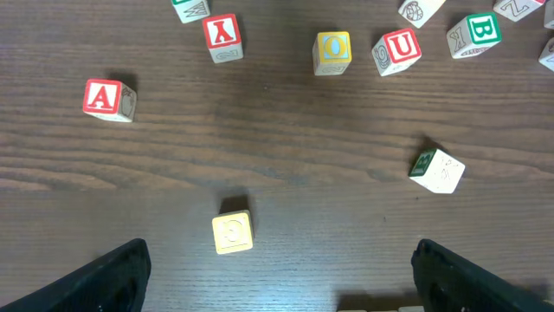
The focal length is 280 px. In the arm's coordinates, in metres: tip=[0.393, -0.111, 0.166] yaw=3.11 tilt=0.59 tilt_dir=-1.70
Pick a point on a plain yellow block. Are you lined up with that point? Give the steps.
Plain yellow block: at (232, 233)
Where the gripper would land: (265, 216)
Gap right in the picture ≈ -0.028 m
Gap up in the picture ≈ -0.012 m
Picture right, in the arm's axes = (cos(yaw), sin(yaw)) = (cos(3.11), sin(3.11)) = (-1.000, 0.032)
Picture up, in the arm's axes = (-sin(yaw), cos(yaw)) = (-0.032, -1.000)
Move = gap right × picture right + gap up × picture up = -0.028 × (-1.000, 0.032) + (-0.012) × (-0.032, -1.000) = (0.028, 0.011) m
New position = tip + move = (0.393, -0.111) + (0.028, 0.011) = (0.421, -0.100) m
Length of the move = √(0.028² + 0.011²) = 0.030 m
Lined up (within 0.02 m)? 0.030 ≥ 0.02, so no
